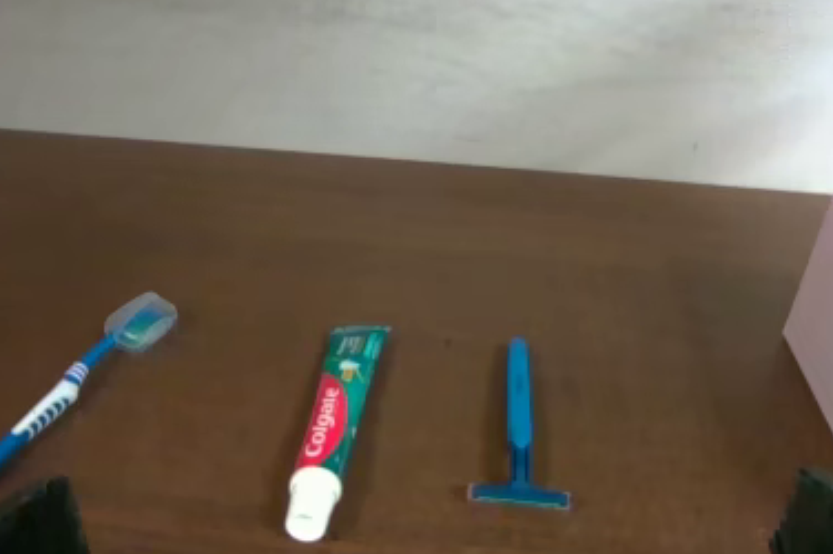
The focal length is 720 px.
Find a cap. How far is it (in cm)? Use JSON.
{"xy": [315, 488], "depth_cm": 28.6}
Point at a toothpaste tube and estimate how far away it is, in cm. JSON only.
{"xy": [355, 342], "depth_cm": 38.0}
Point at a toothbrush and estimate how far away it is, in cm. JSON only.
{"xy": [142, 320], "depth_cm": 39.1}
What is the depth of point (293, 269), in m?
0.467
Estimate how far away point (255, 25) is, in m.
0.584
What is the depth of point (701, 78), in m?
0.572
